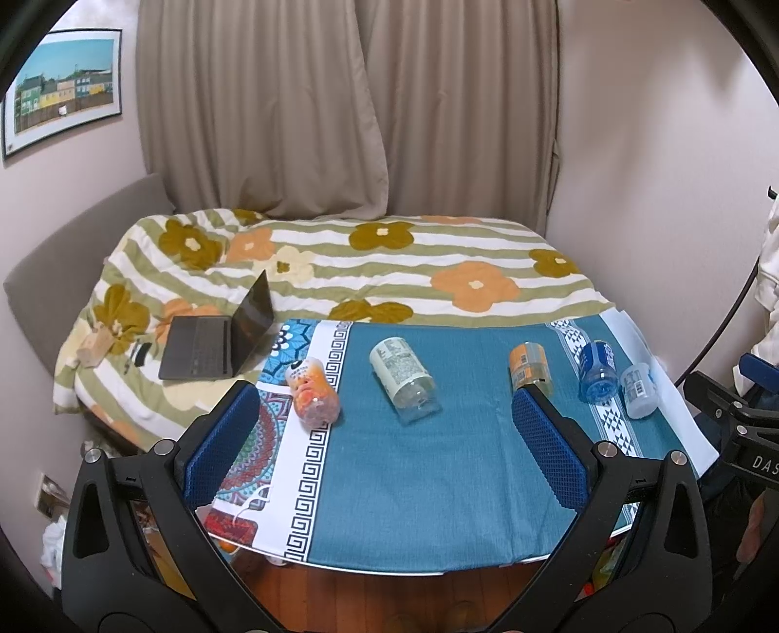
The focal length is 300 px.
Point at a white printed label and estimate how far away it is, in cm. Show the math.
Pixel: (403, 375)
Edge pixels: (377, 376), (414, 354)
Size in the image = √((414 − 377)² + (376 − 354)²) = 43 px
True size ≈ 5.8 cm
Distance from the camera = focal length × true size / size in the image = 300 × 5.8 / 43 = 40.5 cm
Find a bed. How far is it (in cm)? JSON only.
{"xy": [340, 263], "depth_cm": 109.1}
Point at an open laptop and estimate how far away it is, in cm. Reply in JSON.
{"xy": [213, 341], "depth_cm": 76.6}
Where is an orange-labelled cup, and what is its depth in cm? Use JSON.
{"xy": [528, 365], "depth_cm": 38.3}
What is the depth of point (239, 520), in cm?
24.9
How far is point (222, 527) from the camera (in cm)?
23.6
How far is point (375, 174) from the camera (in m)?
1.276
